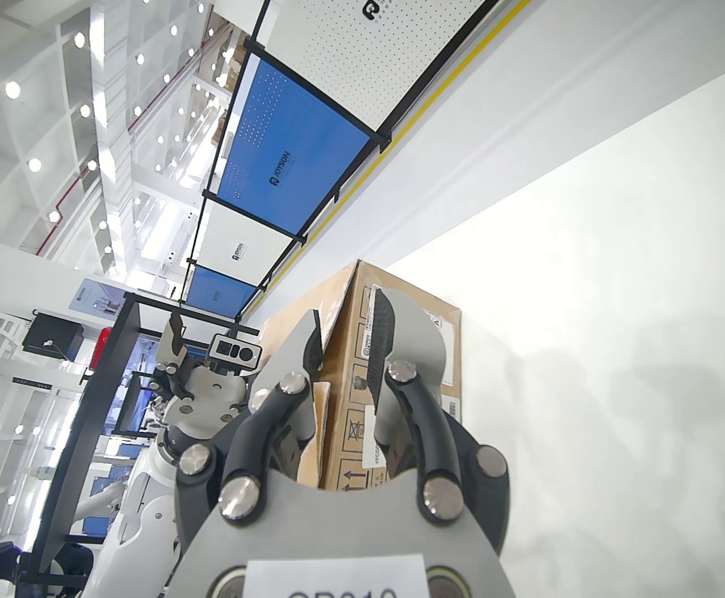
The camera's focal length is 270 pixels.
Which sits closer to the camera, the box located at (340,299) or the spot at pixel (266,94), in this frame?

Should be the box located at (340,299).

